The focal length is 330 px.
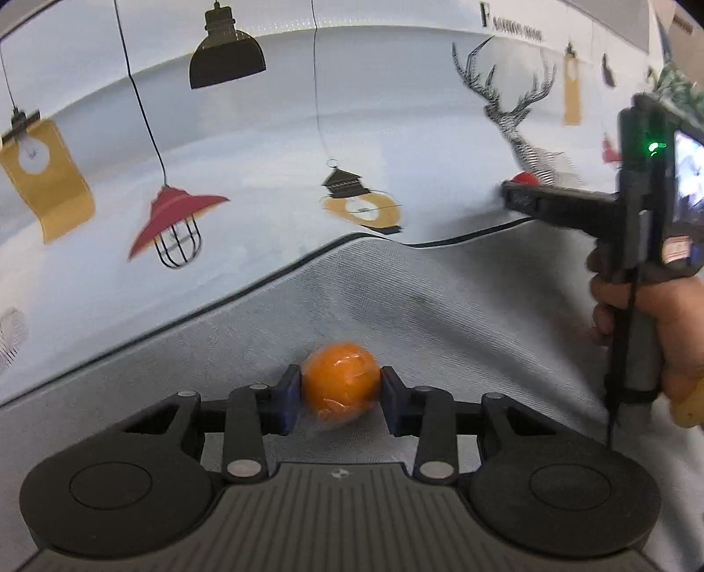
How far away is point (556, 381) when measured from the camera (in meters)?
0.159

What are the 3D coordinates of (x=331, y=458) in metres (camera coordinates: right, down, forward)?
(-0.006, 0.079, 0.144)

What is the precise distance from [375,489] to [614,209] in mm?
183

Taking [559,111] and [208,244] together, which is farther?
[559,111]

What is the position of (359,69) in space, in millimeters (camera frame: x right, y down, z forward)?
(13, -181, 218)

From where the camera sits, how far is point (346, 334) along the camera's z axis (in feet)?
0.558

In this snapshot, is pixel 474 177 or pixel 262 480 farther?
pixel 474 177

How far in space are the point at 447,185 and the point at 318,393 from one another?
211 mm

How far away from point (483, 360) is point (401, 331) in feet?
0.162

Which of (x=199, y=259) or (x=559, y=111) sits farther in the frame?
(x=559, y=111)

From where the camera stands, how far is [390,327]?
0.170 meters

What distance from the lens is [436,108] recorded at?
268mm

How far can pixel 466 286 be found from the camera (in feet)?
0.567

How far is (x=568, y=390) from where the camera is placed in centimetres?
15.7

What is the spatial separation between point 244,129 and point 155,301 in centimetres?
14.5

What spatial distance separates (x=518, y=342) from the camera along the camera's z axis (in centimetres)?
16.4

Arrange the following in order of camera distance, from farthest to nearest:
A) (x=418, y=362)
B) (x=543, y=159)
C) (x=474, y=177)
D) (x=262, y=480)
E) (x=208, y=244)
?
(x=543, y=159), (x=474, y=177), (x=208, y=244), (x=418, y=362), (x=262, y=480)

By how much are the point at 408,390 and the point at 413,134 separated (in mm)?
245

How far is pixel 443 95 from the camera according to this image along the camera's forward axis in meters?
0.259

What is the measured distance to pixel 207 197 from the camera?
0.658ft

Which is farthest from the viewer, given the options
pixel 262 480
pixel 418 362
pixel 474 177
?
pixel 474 177

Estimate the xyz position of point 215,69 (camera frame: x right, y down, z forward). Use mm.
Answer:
(-90, -158, 177)

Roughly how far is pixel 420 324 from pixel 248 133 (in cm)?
18.9
